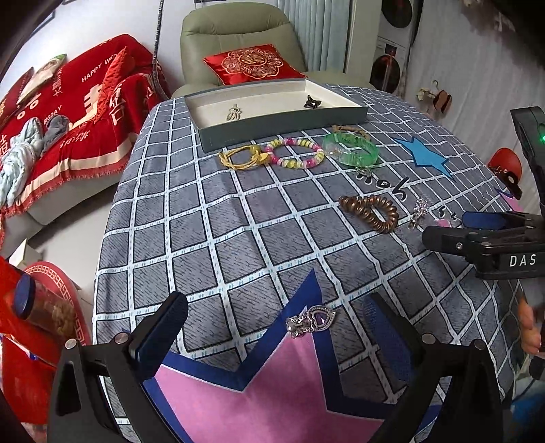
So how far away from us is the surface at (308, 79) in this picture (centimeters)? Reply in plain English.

From where the picture was taken, the surface at (308, 79) is about 39.9 cm away.

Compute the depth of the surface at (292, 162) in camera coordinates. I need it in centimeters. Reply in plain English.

The depth of the surface at (292, 162) is 22.1 cm.

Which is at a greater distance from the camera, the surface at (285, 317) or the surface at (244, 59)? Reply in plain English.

Looking at the surface at (285, 317) and the surface at (244, 59), the one further back is the surface at (244, 59).

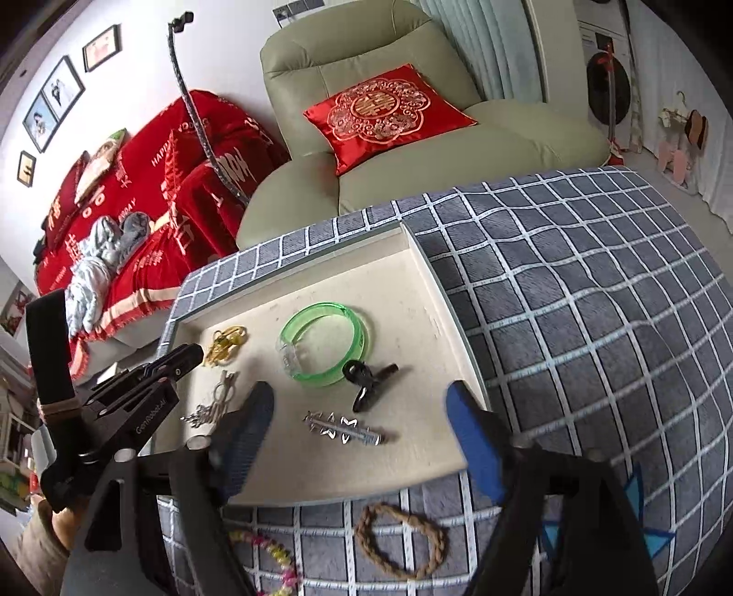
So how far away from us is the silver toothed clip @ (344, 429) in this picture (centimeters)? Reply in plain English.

From where the picture was taken, the silver toothed clip @ (344, 429) is about 18.2 cm away.

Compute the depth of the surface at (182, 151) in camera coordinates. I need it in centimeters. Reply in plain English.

The depth of the surface at (182, 151) is 70.4 cm.

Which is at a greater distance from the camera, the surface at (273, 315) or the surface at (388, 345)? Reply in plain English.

Looking at the surface at (273, 315) and the surface at (388, 345), the one further back is the surface at (273, 315).

